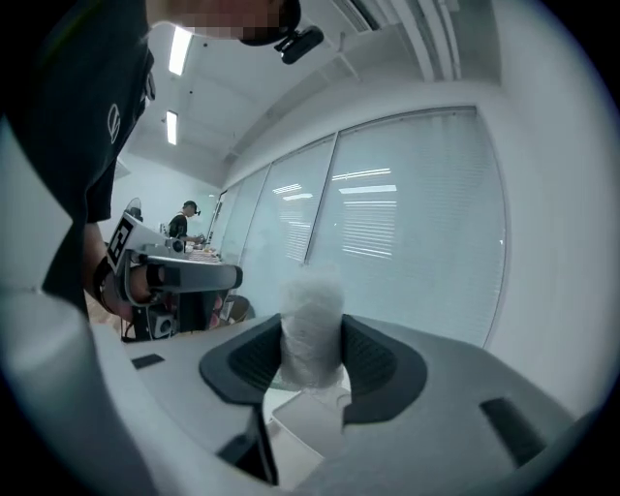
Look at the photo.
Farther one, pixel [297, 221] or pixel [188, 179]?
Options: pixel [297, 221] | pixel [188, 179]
pixel [188, 179]
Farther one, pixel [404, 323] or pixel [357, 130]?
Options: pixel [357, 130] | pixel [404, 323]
pixel [357, 130]
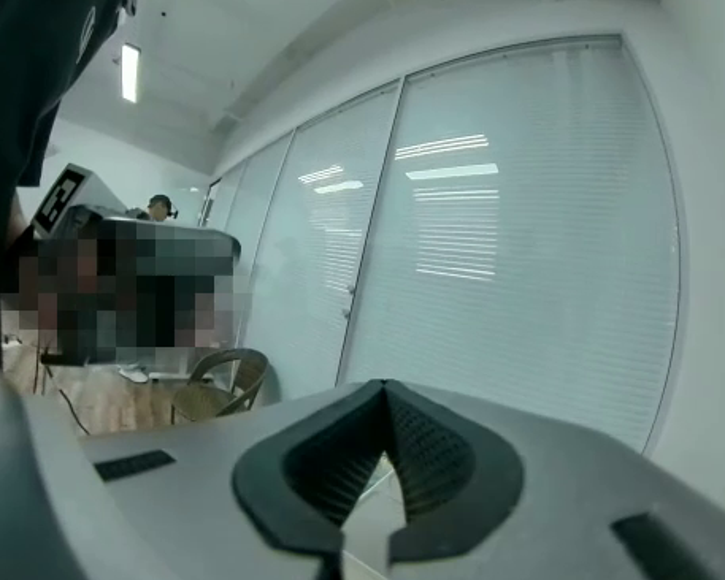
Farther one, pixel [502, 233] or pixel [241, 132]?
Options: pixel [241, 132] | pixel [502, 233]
pixel [241, 132]
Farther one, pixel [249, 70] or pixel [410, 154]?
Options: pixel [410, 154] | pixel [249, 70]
pixel [249, 70]
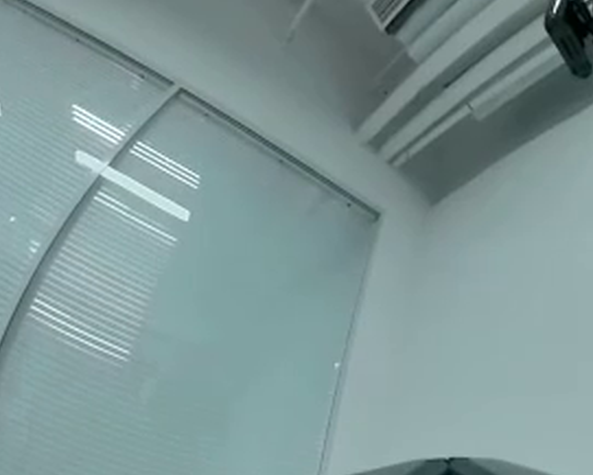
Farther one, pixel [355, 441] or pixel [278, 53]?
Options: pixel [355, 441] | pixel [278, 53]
pixel [278, 53]
